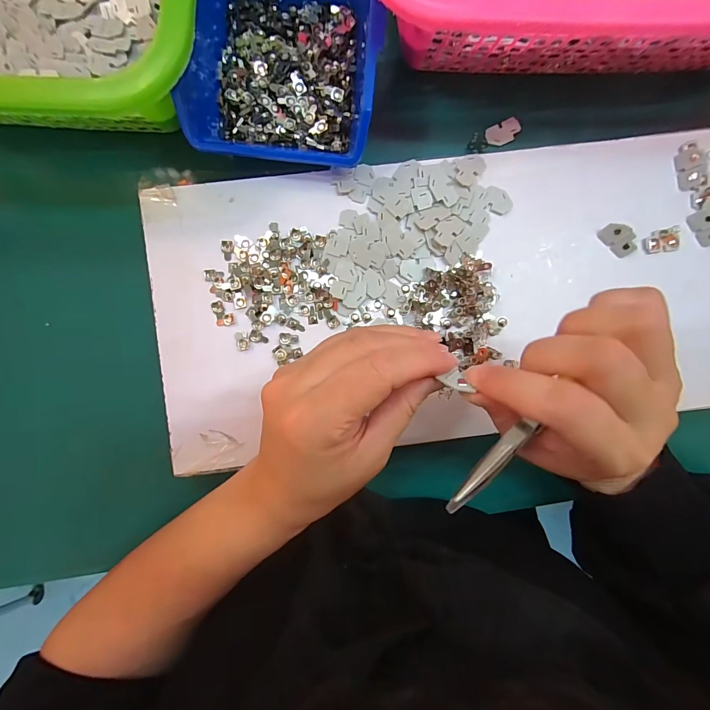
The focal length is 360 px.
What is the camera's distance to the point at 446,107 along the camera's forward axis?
31.2 centimetres

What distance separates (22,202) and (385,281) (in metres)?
0.33

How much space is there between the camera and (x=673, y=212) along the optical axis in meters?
0.27

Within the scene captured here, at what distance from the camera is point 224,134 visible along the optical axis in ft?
0.85

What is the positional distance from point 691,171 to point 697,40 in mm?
79

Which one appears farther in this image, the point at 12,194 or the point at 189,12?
the point at 12,194

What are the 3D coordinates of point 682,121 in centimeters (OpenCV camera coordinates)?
(28.2, -20.1, 30.8)

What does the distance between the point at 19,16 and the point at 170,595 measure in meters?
0.39

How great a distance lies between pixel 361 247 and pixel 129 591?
0.879 feet

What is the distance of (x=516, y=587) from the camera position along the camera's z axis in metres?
0.16

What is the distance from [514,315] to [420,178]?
0.396ft

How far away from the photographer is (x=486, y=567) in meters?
0.17

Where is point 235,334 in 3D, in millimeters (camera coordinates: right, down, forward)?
(-86, -15, 257)

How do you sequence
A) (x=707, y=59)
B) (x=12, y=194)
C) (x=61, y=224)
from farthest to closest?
(x=61, y=224) → (x=12, y=194) → (x=707, y=59)

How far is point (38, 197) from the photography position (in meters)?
0.32

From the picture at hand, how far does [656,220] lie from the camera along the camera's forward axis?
268 mm

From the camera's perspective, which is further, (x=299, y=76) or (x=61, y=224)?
(x=61, y=224)

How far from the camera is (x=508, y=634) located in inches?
6.17

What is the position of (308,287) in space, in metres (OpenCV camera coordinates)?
(-0.034, -0.049, 0.258)

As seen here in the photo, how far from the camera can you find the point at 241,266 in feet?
0.84

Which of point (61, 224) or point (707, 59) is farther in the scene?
point (61, 224)

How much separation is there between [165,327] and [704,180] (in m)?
0.41

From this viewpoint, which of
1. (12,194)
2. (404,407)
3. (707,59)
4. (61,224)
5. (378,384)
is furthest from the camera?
(61,224)
